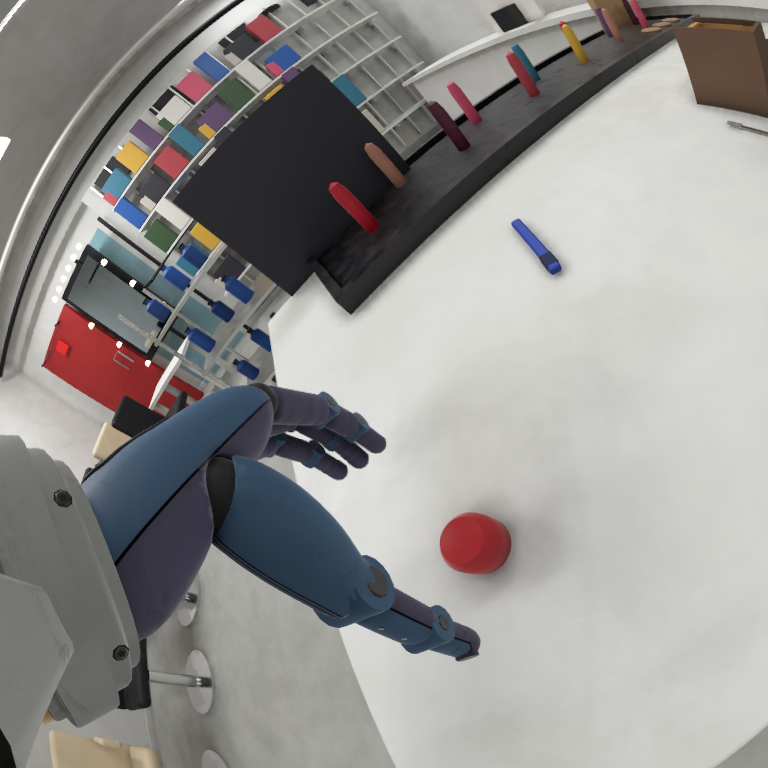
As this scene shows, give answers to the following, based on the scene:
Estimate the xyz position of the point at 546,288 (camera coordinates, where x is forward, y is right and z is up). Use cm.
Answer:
(29.6, 16.1, 9.5)

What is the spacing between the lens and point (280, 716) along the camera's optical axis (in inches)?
36.92

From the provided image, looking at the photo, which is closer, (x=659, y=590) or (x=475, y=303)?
(x=659, y=590)

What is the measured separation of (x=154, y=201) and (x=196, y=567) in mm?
3659

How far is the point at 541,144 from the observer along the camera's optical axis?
43.5 cm

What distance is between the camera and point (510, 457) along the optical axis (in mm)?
241

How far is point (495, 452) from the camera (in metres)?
0.25

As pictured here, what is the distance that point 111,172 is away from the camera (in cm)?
212.9

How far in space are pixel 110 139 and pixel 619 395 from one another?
4513mm

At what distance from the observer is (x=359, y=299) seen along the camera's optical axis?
1.696 feet

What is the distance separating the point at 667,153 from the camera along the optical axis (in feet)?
0.81

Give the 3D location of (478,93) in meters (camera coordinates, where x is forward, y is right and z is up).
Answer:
(1.952, 0.782, 2.405)

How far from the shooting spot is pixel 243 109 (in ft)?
7.28

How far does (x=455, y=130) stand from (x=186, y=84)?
130.12 inches

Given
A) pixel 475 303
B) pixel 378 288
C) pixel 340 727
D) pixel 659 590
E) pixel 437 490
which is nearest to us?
pixel 659 590

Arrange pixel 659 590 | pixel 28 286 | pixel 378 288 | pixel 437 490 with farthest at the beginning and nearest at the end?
pixel 28 286
pixel 378 288
pixel 437 490
pixel 659 590

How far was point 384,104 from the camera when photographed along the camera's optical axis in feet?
9.30

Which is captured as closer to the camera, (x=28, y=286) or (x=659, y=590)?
(x=659, y=590)

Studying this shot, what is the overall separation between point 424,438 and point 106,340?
14.394 ft

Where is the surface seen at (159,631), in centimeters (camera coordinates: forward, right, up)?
(197.0, -205.8, -226.9)

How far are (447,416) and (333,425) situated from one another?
5.66 inches

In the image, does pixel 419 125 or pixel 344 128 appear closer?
pixel 344 128

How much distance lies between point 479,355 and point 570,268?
0.13m
